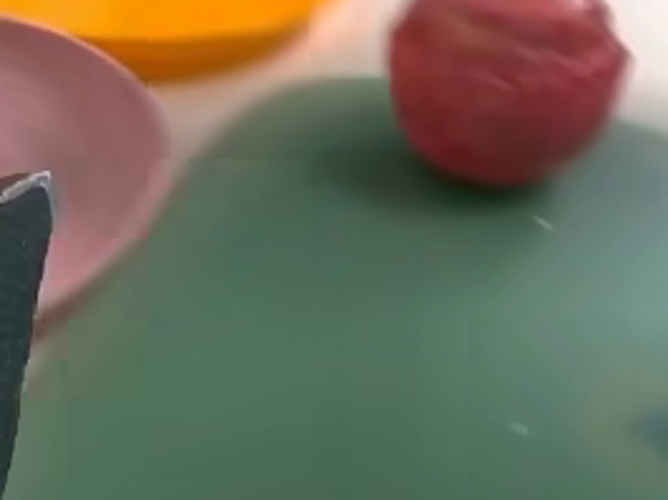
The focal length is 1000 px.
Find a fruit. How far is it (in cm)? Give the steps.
Pixel: (506, 56)
Edge pixels: (390, 70), (626, 70)
Size in pixels = 626 - 390 = 236 px
True size: about 7.4 cm
Distance = focal length * true size / size in pixels = 1000 * 7.4 / 236 = 31.4 cm
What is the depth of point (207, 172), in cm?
32.7
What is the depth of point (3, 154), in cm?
32.2
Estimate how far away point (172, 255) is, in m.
0.289
